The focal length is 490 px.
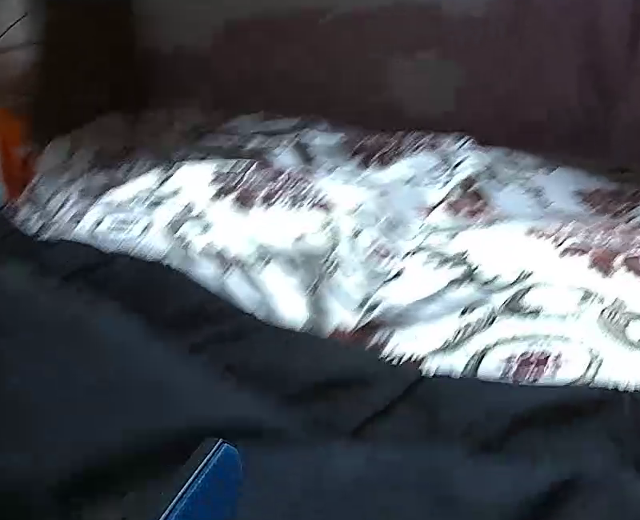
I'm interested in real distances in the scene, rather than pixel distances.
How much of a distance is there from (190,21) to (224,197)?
3.492 feet

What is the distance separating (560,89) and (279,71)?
0.70 metres

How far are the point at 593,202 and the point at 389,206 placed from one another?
26.8 cm

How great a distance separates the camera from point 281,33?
1.19 metres

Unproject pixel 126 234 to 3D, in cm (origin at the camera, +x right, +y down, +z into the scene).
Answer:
(-17.2, -2.4, 41.0)

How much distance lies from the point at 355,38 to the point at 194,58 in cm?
49.6

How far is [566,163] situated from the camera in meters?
0.71

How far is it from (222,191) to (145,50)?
1.15 metres

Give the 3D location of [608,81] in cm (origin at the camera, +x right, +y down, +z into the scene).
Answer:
(56.2, -38.4, 83.2)

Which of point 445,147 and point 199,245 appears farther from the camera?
point 445,147

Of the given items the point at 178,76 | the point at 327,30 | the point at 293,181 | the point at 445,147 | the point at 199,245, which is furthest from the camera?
the point at 178,76

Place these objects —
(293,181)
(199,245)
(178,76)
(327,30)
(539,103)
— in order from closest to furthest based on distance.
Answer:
(199,245) < (293,181) < (539,103) < (327,30) < (178,76)

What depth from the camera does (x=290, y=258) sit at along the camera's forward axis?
0.41 metres

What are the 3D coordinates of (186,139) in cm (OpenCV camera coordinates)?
(-29.3, -25.4, 100.7)

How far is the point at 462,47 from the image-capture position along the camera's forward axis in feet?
3.30

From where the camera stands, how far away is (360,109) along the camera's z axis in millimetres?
1152

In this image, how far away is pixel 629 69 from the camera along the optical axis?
80.0 cm

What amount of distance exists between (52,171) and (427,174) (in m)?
0.83

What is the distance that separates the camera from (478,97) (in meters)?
1.00

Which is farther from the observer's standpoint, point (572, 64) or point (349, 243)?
point (572, 64)

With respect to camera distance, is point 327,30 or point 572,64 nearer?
point 572,64

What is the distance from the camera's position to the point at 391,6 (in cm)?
105.0

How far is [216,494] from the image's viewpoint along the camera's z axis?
0.326 ft
